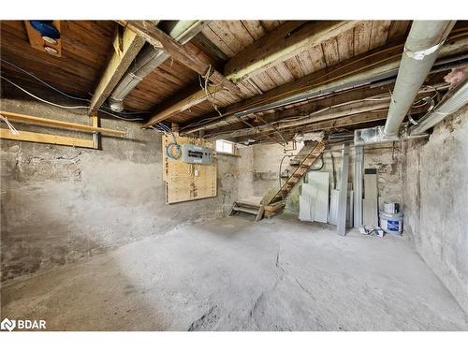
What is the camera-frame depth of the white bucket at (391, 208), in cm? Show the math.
Edges: (382, 208), (399, 208)
Real size across the line of sight ≈ 31.2 cm
Apparent size = 399 - 382 = 17 px
Focal length ≈ 160 px
Depth = focal length * real size / apparent size = 160 * 31.2 / 17 = 293.6 cm
